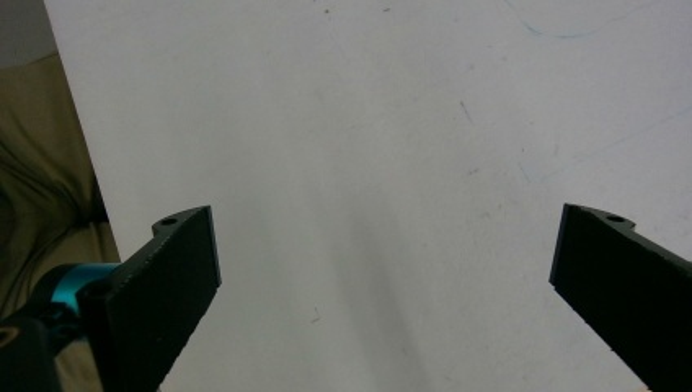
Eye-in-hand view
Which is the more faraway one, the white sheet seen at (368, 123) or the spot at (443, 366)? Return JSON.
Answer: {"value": "white sheet seen at (368, 123)"}
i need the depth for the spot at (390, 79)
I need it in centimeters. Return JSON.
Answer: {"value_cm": 23.4}
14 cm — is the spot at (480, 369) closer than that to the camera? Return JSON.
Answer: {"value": false}
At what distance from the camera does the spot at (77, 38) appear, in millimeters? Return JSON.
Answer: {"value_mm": 257}
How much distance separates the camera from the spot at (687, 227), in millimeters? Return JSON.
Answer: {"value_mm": 205}
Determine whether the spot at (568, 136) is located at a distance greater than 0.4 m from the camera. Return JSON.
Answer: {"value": false}
